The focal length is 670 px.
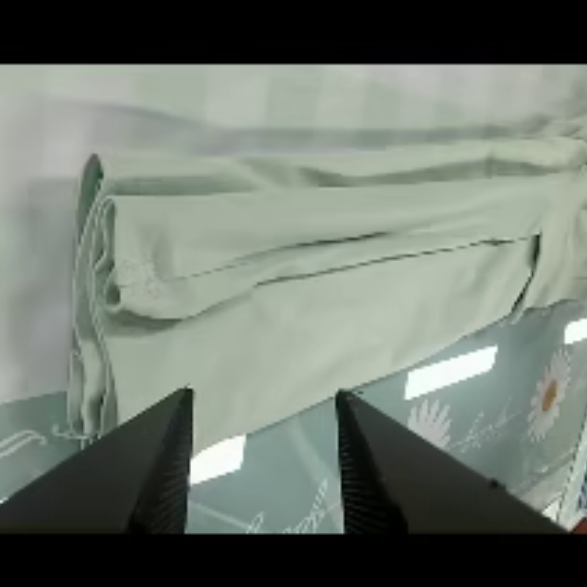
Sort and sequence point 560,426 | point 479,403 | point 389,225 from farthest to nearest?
point 560,426 > point 479,403 > point 389,225

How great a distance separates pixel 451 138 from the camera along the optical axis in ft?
1.540

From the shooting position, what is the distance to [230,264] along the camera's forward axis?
1.109 feet

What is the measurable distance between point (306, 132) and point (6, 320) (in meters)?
0.181

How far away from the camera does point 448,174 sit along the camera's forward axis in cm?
48.0

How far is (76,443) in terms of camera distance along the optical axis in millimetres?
294

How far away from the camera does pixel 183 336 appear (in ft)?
1.070

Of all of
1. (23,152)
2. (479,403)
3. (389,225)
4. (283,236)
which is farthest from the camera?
(479,403)

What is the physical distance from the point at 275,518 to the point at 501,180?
31.6 cm

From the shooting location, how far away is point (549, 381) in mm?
780

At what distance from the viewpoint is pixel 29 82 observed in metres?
0.239

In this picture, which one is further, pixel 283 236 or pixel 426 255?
pixel 426 255

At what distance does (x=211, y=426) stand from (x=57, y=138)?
174 millimetres

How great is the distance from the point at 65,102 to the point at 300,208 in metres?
0.149

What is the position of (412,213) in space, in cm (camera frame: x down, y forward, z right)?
(-5.4, 45.6, 8.0)

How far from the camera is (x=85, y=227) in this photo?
27.0 centimetres

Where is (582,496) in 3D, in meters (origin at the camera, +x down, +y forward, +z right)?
(0.323, 1.073, 0.460)

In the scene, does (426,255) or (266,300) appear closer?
(266,300)

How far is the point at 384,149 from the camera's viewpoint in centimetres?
41.3

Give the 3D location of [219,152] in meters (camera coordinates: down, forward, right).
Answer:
(-0.066, 0.314, -0.035)

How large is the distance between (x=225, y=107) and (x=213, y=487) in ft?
0.673

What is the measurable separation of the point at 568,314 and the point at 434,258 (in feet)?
1.132

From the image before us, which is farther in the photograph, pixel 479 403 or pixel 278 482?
pixel 479 403
